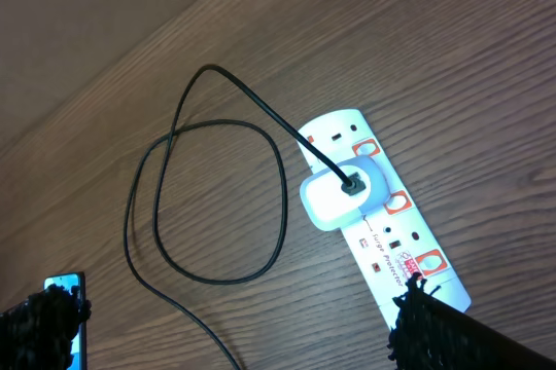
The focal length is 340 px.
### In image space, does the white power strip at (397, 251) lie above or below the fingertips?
Above

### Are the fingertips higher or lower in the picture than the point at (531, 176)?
Lower

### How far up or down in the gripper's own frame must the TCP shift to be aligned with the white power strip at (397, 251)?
3.7 inches down

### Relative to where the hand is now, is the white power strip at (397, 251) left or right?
Right

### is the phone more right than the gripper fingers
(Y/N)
N

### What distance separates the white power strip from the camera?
10.9 inches

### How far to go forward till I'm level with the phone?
11.4 inches

